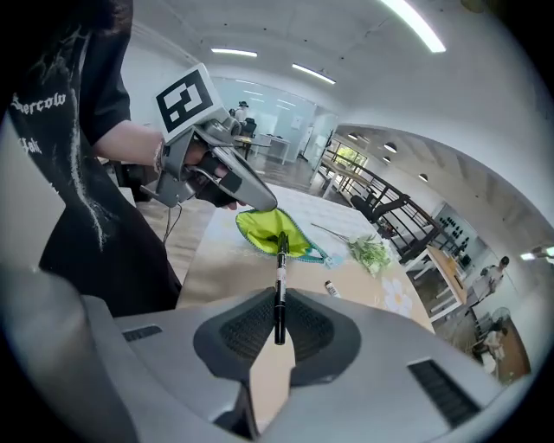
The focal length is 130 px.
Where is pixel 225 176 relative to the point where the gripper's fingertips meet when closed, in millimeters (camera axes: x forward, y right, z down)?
(21, -51, -104)

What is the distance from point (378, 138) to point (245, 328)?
6.107 metres

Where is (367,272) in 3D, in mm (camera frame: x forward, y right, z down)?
(378, 293, 160)

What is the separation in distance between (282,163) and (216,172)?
4.599 meters

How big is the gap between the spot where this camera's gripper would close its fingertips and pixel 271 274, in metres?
0.180

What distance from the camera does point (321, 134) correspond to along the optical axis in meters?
4.366

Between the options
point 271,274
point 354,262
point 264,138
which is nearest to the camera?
point 271,274

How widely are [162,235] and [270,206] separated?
1443mm

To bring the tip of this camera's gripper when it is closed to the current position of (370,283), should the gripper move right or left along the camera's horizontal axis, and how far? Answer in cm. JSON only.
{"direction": "right", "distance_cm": 29.4}

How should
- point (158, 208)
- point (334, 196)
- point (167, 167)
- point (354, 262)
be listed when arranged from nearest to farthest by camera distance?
point (167, 167) < point (354, 262) < point (158, 208) < point (334, 196)

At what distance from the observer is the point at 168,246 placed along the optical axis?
97.4cm

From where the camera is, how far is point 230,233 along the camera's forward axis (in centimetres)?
32.6

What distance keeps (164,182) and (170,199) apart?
0.023 metres

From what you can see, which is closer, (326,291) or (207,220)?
(326,291)

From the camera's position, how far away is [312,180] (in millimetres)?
3747

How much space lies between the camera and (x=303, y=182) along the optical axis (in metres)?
3.525

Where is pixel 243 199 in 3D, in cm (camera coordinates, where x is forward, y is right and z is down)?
(14.9, -4.3, -3.0)

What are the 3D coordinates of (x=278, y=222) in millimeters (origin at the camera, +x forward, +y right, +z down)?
(184, -3, -3)

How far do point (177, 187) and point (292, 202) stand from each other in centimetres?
46.2

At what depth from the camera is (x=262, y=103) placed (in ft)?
10.825

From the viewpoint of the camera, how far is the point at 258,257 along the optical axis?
29.9cm

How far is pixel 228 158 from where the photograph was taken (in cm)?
12.1

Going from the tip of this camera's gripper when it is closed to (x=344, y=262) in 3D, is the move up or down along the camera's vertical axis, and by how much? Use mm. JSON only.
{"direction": "down", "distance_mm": 67}

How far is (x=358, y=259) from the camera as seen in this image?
1.328 feet

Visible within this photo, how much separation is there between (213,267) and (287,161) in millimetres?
4977

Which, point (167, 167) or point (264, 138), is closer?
point (167, 167)

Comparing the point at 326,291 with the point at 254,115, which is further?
the point at 254,115
